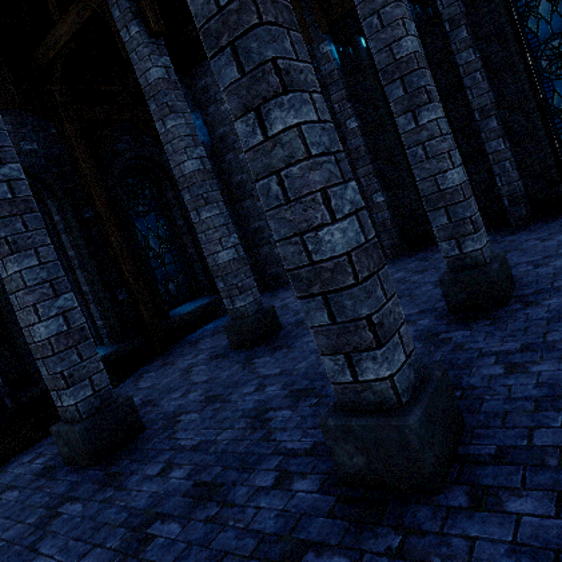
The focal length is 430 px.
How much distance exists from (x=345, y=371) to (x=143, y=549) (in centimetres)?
198

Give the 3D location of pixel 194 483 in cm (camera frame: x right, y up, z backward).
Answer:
(-73, -172, -391)

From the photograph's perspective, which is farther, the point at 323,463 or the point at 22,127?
the point at 22,127

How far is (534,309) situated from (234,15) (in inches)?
165

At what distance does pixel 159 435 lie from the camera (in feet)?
17.4

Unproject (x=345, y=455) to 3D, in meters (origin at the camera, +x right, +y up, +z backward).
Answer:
(0.43, -1.14, -2.91)

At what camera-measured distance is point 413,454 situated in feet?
8.50

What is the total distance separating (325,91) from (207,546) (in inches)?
400

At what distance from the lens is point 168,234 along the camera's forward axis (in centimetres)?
1165

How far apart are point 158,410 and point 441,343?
3.94m

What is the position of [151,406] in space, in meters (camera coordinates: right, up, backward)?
(-1.86, -1.79, -6.53)

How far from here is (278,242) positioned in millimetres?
2775

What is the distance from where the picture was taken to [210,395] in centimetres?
597

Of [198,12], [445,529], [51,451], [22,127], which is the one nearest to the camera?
[445,529]

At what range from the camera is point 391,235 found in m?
10.5

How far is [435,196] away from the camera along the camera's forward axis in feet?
16.5

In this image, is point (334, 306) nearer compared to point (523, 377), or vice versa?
point (334, 306)

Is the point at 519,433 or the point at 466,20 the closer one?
the point at 519,433

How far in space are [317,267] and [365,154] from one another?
8.39 metres

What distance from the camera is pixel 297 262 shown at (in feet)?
8.92

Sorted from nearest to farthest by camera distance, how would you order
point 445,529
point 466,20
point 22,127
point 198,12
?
1. point 445,529
2. point 198,12
3. point 466,20
4. point 22,127

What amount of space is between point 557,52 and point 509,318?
21.6ft

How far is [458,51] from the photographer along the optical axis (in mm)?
8329
